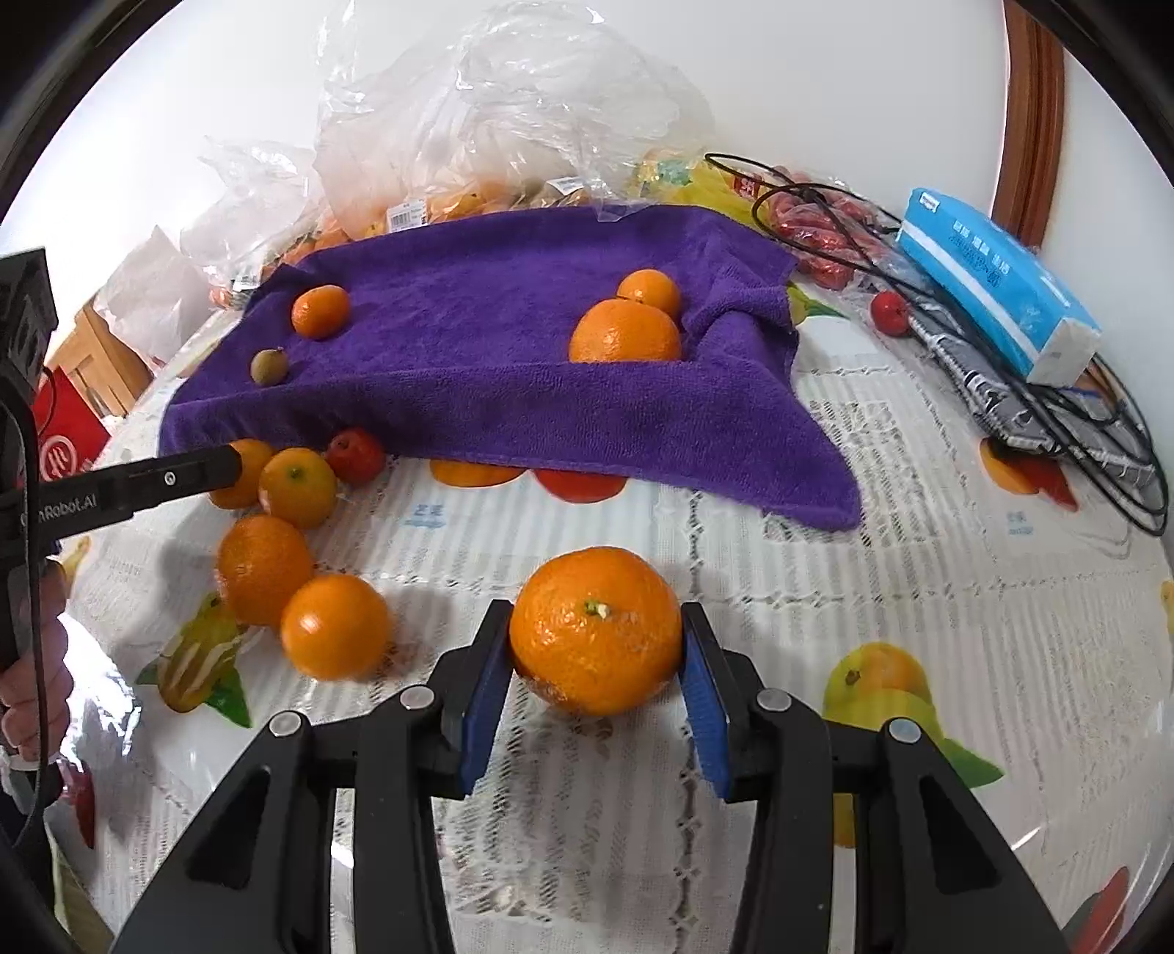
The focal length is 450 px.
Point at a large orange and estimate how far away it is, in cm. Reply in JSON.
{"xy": [596, 617], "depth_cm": 9.6}
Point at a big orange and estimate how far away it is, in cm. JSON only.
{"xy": [336, 624], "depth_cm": 10.7}
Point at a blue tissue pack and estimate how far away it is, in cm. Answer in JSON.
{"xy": [931, 227], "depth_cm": 20.7}
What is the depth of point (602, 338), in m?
0.156
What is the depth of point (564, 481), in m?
0.166
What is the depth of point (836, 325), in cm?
21.9
